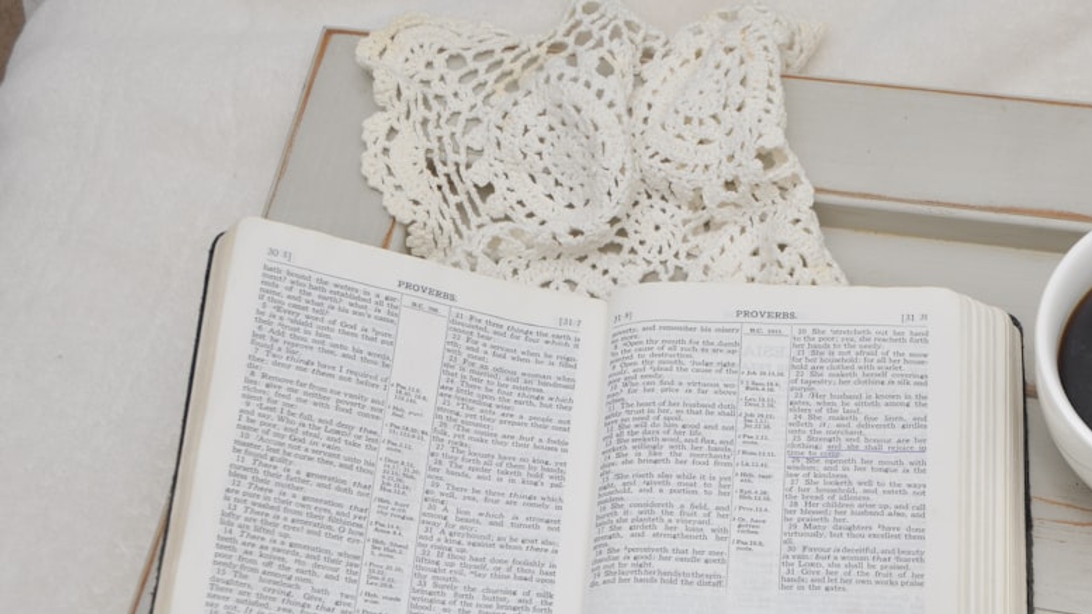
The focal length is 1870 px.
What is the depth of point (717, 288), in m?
0.53
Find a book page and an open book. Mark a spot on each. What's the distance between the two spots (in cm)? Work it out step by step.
Book page: pixel (371, 565), depth ~ 51.1 cm
Open book: pixel (592, 578), depth ~ 51.4 cm
Gap in the image plane ~ 6.0 cm
Depth gap = 51.4 - 51.1 = 0.3 cm
Total distance = sqrt(gap in the image plane**2 + depth gap**2) = sqrt(6.0**2 + 0.3**2) = 6.0 cm
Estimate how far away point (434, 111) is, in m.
0.57
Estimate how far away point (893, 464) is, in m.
0.52
